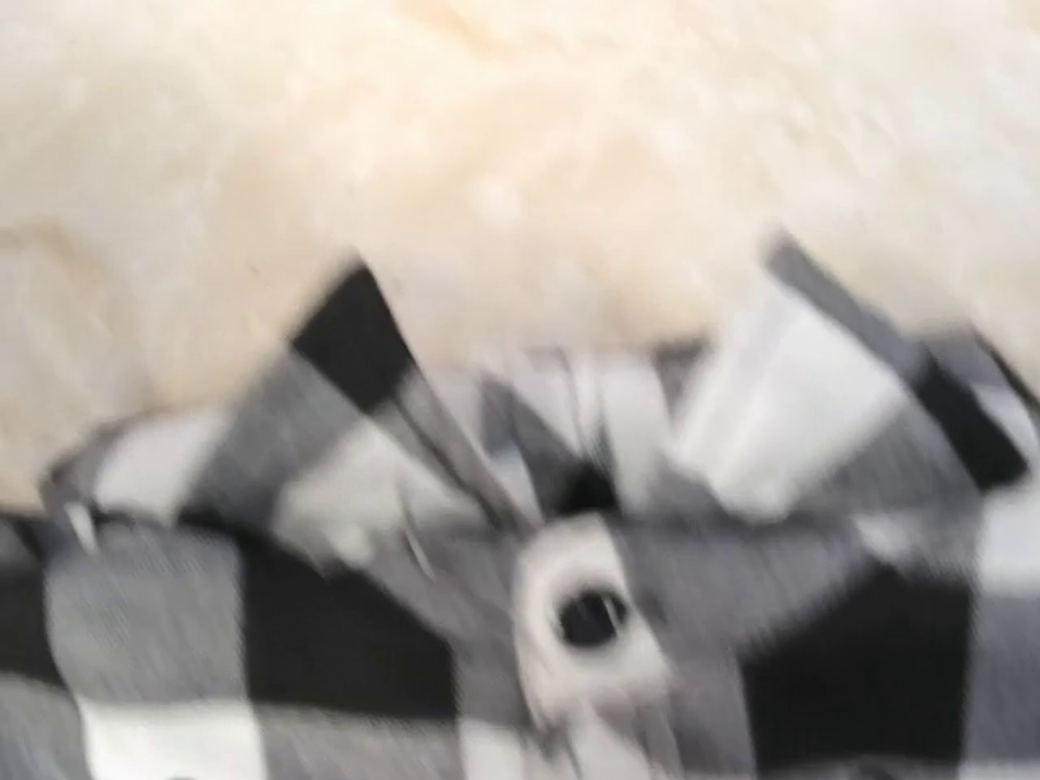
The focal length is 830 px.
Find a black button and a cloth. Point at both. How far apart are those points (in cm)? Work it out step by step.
Black button: at (593, 616), depth ≈ 13.5 cm
Cloth: at (745, 553), depth ≈ 13.5 cm
Difference in the image plane ≈ 2.7 cm
Depth difference = 13.5 - 13.5 = 0.0 cm
Distance = sqrt(difference in the image plane^2 + depth difference^2) = sqrt(2.7^2 + 0.0^2) = 2.7 cm
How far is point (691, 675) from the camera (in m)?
0.132
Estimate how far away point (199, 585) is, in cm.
14.0
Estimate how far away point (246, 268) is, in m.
0.238
